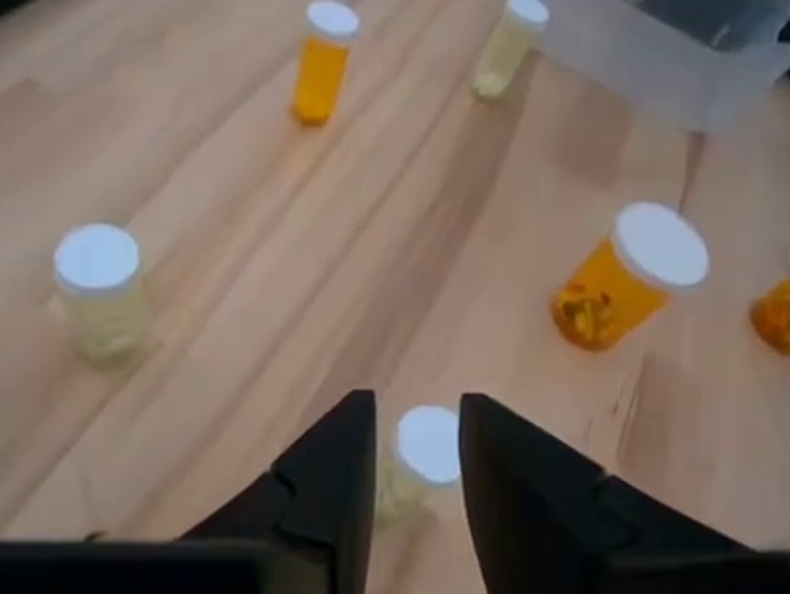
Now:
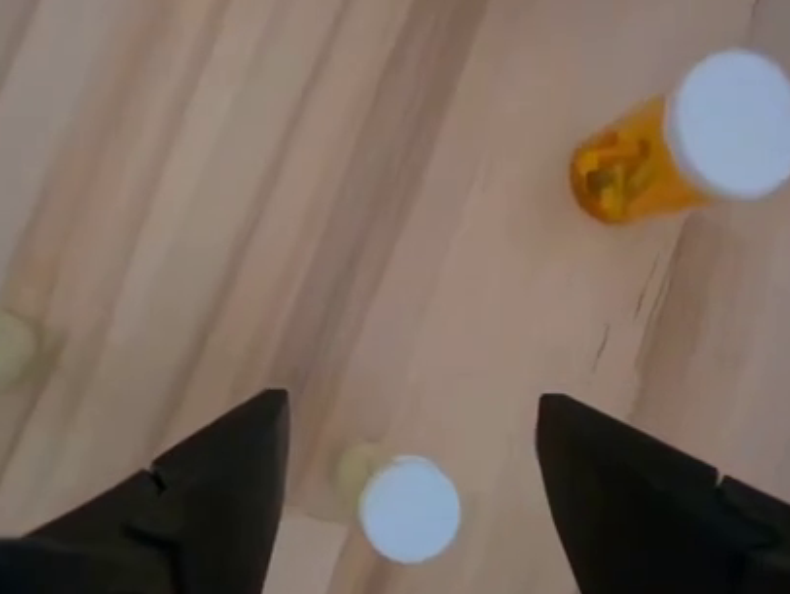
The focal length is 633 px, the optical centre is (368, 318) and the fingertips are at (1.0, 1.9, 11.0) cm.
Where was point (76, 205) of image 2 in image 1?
[195, 260]
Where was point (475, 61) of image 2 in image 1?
[480, 232]
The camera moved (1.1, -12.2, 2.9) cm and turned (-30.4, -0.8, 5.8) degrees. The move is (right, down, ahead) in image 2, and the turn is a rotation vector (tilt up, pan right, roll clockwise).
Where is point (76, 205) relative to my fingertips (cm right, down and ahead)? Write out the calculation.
Match in image 1: (195, 260)
Lens distortion: small
Without the rotation = (195, 260) rotated by (30.4, 0.8, -5.8) degrees = (143, -110)
Disparity in y = -110 - 205 = -315 px
Pixels from centre = -110 - 318 = -428 px
Depth = (focal length · move down - pixels from centre · move ahead) / disparity = (633 · (-12.2) - (-428) · 2.9) / (-315) = (-7722.6 - (-1241.2)) / (-315) = -6481.4 / (-315) = 20.6 cm
Right of the camera = (x - centre x) · depth / focal length = (76 - 368) · 20.6 / 633 = -9.5 cm
Down from the camera = (y - centre y) · depth / focal length = (205 - 318) · 20.6 / 633 = -3.7 cm
Offset = (right, down, depth) - fingertips = (-9.5, -3.7, 20.6) - (1.0, 1.9, 11.0) = (-10.5, -5.6, 9.6) cm
Between the fingers? no
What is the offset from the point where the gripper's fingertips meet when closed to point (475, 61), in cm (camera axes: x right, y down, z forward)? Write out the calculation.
Match in image 1: (480, 232)
Lens distortion: small
Without the rotation = (480, 232) rotated by (30.4, 0.8, -5.8) degrees = (488, -196)
Disparity in y = -196 - 61 = -257 px
Pixels from centre = -196 - 318 = -514 px
Depth = (focal length · move down - pixels from centre · move ahead) / disparity = (633 · (-12.2) - (-514) · 2.9) / (-257) = (-7722.6 - (-1490.6)) / (-257) = -6232 / (-257) = 24.2 cm
Right of the camera = (x - centre x) · depth / focal length = (475 - 368) · 24.2 / 633 = 4.1 cm
Down from the camera = (y - centre y) · depth / focal length = (61 - 318) · 24.2 / 633 = -9.8 cm
Offset = (right, down, depth) - fingertips = (4.1, -9.8, 24.2) - (1.0, 1.9, 11.0) = (3.1, -11.7, 13.2) cm
Between the fingers? no
